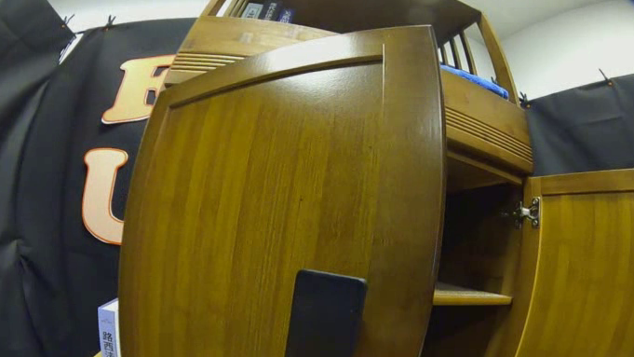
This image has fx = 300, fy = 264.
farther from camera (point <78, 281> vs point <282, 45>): point <78, 281>
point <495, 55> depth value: 493 mm
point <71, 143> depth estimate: 697 mm
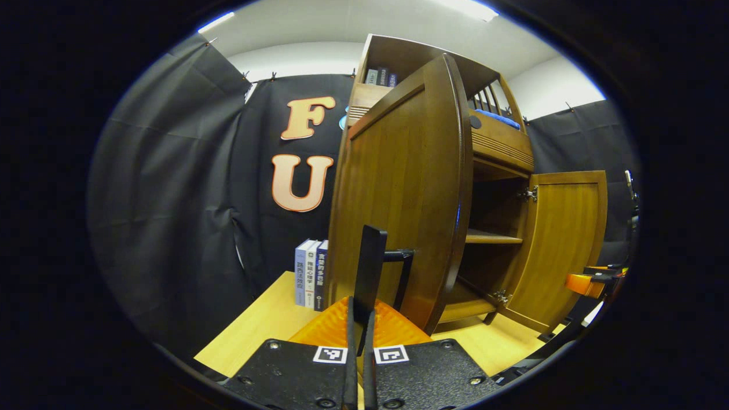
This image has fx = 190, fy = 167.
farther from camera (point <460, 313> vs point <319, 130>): point <319, 130>
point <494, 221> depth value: 539 mm
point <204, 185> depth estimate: 630 mm
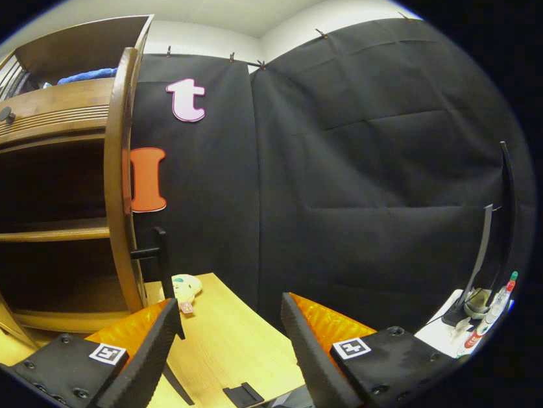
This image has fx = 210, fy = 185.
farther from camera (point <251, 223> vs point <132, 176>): point <251, 223>
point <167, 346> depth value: 86 mm
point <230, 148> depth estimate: 887 mm
